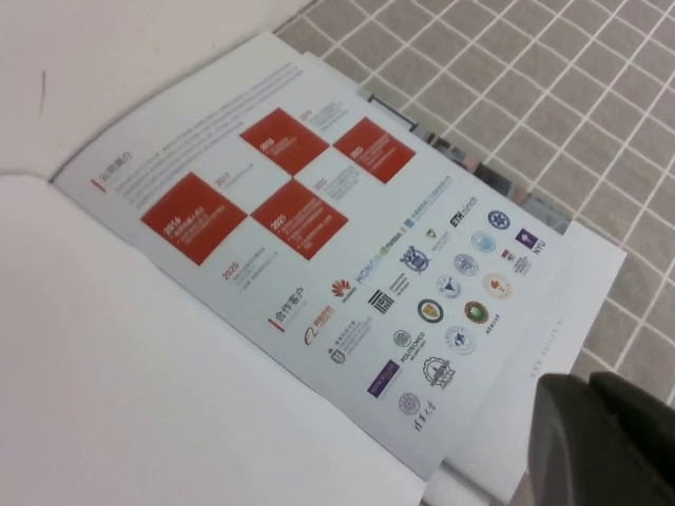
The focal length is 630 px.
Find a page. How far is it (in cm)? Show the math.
Location: (375, 269)
Edge pixels: (161, 93), (502, 365)
Apparent size = sqrt((502 - 161)^2 + (365 - 93)^2) = 436 px
Actual size ≈ 30.3 cm
Distance = focal length * actual size / apparent size = 630 * 30.3 / 436 = 43.8 cm
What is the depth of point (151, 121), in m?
0.456
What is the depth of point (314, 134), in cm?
47.8
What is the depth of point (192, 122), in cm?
46.2
